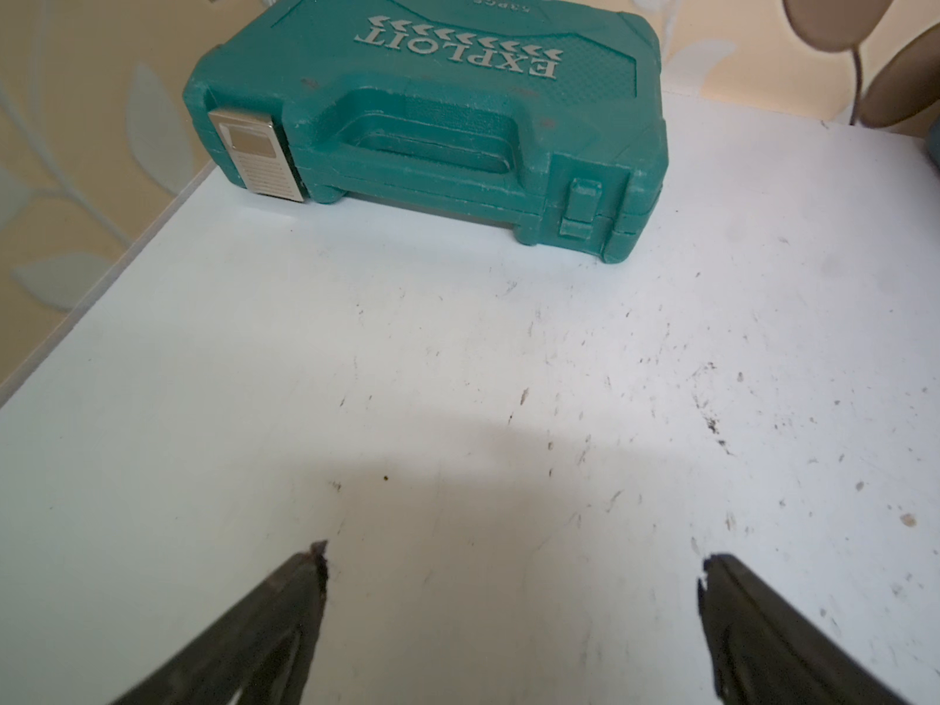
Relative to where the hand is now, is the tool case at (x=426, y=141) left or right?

The answer is left.

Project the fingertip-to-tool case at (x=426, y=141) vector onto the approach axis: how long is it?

It's 184 mm.

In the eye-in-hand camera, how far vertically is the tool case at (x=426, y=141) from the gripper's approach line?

Roughly 85 mm up.

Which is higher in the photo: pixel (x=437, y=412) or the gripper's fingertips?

In the photo, pixel (x=437, y=412) appears higher than the gripper's fingertips.

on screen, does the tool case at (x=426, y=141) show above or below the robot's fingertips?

In the 2D image, the tool case at (x=426, y=141) is above the robot's fingertips.

